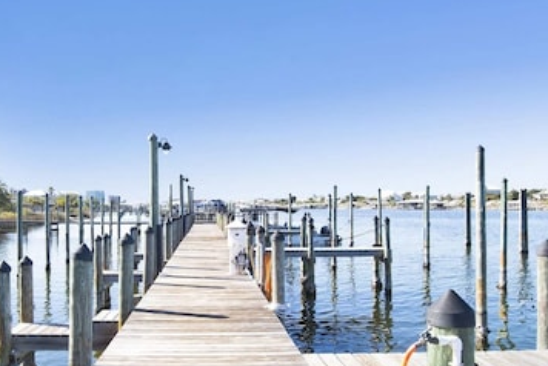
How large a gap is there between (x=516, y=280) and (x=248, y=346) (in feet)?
72.5

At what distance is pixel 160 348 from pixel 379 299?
1571 cm

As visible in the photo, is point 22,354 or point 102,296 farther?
point 102,296

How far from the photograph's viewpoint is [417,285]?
2467 centimetres

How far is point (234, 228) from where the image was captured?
13.1 meters

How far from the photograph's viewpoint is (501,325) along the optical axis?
1710 centimetres

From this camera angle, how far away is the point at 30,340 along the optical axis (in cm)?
831

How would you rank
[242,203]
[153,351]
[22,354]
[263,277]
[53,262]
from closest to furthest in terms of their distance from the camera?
[153,351] → [22,354] → [263,277] → [53,262] → [242,203]

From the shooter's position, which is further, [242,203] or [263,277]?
[242,203]

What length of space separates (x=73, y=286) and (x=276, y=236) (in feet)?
17.8

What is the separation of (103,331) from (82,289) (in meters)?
2.21

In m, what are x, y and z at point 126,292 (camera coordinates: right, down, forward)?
(-2.19, 1.65, 8.25)

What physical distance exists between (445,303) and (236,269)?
1031 centimetres

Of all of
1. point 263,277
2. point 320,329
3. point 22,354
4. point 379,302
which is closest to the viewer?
point 22,354

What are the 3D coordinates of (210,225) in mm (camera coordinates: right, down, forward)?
(-4461, 2967, 39116)

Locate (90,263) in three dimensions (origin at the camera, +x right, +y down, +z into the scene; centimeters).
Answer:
(-215, 95, 644)

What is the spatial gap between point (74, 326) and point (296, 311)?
13.4 meters

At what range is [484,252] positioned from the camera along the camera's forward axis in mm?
14444

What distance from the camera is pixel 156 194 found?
516 inches

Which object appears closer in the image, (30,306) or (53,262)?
(30,306)

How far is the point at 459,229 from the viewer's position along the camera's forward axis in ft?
226

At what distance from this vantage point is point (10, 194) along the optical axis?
2900 inches

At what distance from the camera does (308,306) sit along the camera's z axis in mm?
19893
